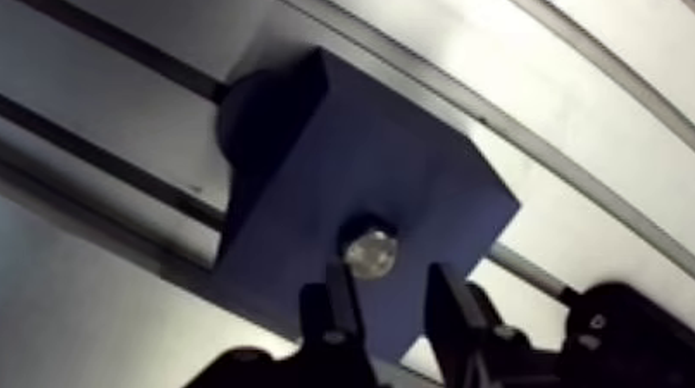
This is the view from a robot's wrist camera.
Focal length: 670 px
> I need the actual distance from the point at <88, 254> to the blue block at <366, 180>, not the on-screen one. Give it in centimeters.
13.7 centimeters
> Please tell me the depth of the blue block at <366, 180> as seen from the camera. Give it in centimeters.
20.5 centimeters
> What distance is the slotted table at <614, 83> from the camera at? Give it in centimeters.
27.1 centimeters
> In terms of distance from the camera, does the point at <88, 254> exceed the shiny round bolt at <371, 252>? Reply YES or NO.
YES
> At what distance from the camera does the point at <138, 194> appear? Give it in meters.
0.276 meters
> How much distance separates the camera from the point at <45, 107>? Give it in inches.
10.0 inches
